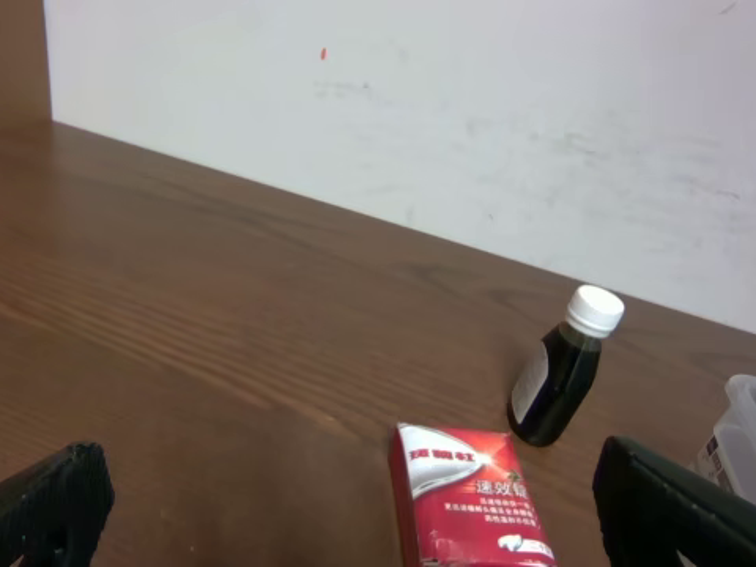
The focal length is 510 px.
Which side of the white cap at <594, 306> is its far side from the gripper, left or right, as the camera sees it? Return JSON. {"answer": "right"}
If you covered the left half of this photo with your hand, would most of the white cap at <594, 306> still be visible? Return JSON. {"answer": "yes"}
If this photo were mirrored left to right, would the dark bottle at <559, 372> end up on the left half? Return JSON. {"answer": "yes"}
